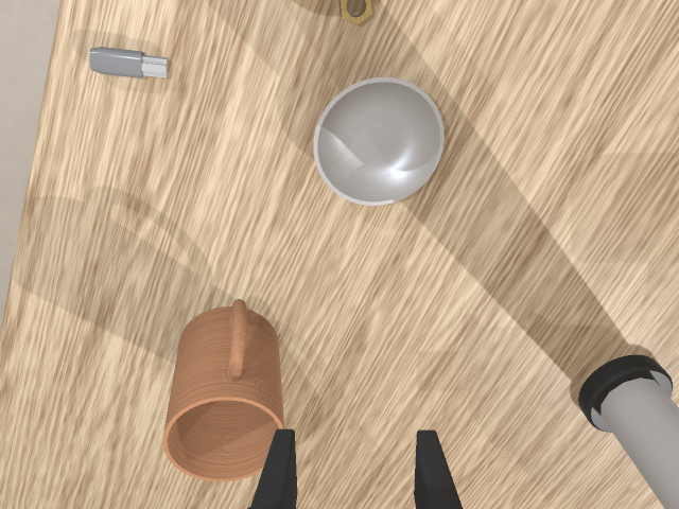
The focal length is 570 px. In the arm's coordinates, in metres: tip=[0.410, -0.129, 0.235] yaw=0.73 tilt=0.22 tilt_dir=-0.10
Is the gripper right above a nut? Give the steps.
Nut: pixel (358, 17)
Going straight down, the gripper lands at: (285, 103)
Offset right in the image ≈ 0.049 m
Offset up in the image ≈ 0.055 m
Image right, in the arm's axes = (cos(yaw), sin(yaw)) = (cos(0.73), sin(0.73)) = (0.745, 0.667)
Image up, in the arm's axes = (-sin(yaw), cos(yaw)) = (-0.667, 0.745)
Move = offset right * image right + offset up * image up = 0.049 * (0.745, 0.667) + 0.055 * (-0.667, 0.745) = (0.000, 0.074) m
Target = tip + move = (0.410, -0.129) + (0.000, 0.074) = (0.410, -0.055) m
Length of the move = sqrt(0.000^2 + 0.074^2) = 0.074 m
Lined up (within 0.02 m)? 0.074 >= 0.02, so no
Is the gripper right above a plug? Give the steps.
Plug: pixel (126, 63)
Going straight down, the gripper lands at: (285, 103)
Offset right in the image ≈ -0.097 m
Offset up in the image ≈ 0.034 m
Image right, in the arm's axes = (cos(yaw), sin(yaw)) = (cos(0.73), sin(0.73)) = (0.745, 0.667)
Image up, in the arm's axes = (-sin(yaw), cos(yaw)) = (-0.667, 0.745)
Move = offset right * image right + offset up * image up = -0.097 * (0.745, 0.667) + 0.034 * (-0.667, 0.745) = (-0.095, -0.039) m
Target = tip + move = (0.410, -0.129) + (-0.095, -0.039) = (0.315, -0.168) m
Length of the move = sqrt((-0.095)^2 + (-0.039)^2) = 0.103 m
Lined up (within 0.02 m)? 0.103 >= 0.02, so no
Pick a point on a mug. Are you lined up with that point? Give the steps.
Mug: pixel (208, 376)
Going straight down, the gripper lands at: (285, 103)
Offset right in the image ≈ -0.069 m
Offset up in the image ≈ -0.167 m
Image right, in the arm's axes = (cos(yaw), sin(yaw)) = (cos(0.73), sin(0.73)) = (0.745, 0.667)
Image up, in the arm's axes = (-sin(yaw), cos(yaw)) = (-0.667, 0.745)
Move = offset right * image right + offset up * image up = -0.069 * (0.745, 0.667) + (-0.167) * (-0.667, 0.745) = (0.060, -0.170) m
Target = tip + move = (0.410, -0.129) + (0.060, -0.170) = (0.470, -0.299) m
Length of the move = sqrt(0.060^2 + (-0.170)^2) = 0.180 m
Lined up (within 0.02 m)? 0.180 >= 0.02, so no
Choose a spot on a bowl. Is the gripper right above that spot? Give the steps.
Bowl: pixel (379, 141)
Going straight down, the gripper lands at: (285, 103)
Offset right in the image ≈ 0.067 m
Offset up in the image ≈ -0.030 m
Image right, in the arm's axes = (cos(yaw), sin(yaw)) = (cos(0.73), sin(0.73)) = (0.745, 0.667)
Image up, in the arm's axes = (-sin(yaw), cos(yaw)) = (-0.667, 0.745)
Move = offset right * image right + offset up * image up = 0.067 * (0.745, 0.667) + (-0.030) * (-0.667, 0.745) = (0.070, 0.022) m
Target = tip + move = (0.410, -0.129) + (0.070, 0.022) = (0.480, -0.107) m
Length of the move = sqrt(0.070^2 + 0.022^2) = 0.073 m
Lined up (within 0.02 m)? 0.073 >= 0.02, so no
